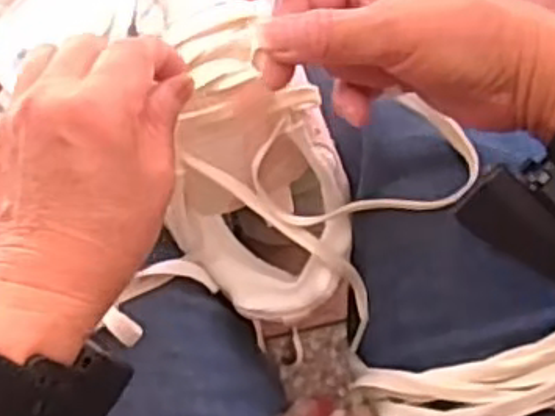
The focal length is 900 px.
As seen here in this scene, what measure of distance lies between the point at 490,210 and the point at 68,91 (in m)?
0.17

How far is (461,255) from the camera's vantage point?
42.7 centimetres

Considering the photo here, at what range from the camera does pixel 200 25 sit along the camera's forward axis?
1.341 feet

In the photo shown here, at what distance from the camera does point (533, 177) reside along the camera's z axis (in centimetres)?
35.1

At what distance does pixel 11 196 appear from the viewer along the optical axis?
33.8 cm

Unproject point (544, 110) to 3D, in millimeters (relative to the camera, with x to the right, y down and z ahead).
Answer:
(99, -36, 329)

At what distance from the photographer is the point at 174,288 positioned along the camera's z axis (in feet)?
1.48

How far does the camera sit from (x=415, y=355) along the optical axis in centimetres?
44.5

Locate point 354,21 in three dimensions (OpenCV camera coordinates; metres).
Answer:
(0.028, -0.069, 0.331)

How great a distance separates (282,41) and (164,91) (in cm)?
6.0

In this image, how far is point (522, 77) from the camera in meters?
0.33

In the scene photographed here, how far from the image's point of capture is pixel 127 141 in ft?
1.08

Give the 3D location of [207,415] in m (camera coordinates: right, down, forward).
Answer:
(-0.035, 0.103, 0.447)

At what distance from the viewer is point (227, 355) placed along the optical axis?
46.1 cm
